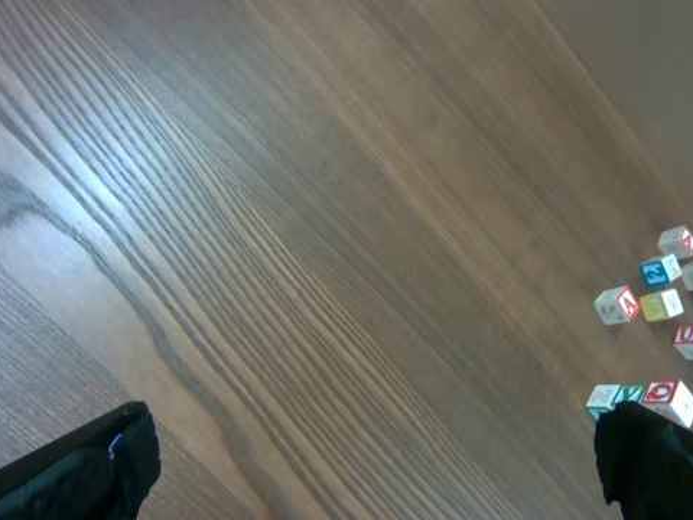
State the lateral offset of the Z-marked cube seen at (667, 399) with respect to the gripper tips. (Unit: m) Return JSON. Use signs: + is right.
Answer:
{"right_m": 0.251}
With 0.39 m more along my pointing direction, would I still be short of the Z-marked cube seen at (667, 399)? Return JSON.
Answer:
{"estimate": false}
